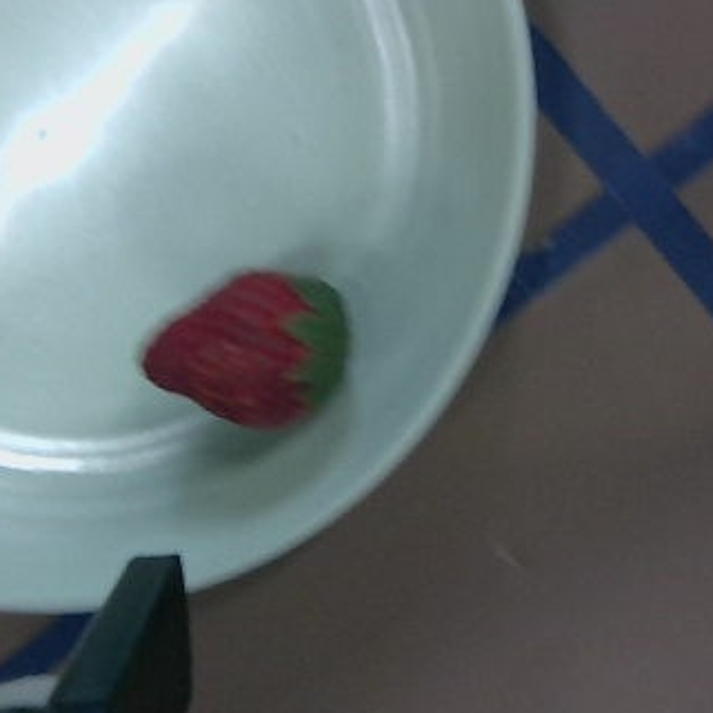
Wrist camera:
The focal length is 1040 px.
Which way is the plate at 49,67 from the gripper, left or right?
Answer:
Left
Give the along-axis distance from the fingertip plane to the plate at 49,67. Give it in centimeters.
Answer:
Approximately 6.7 cm
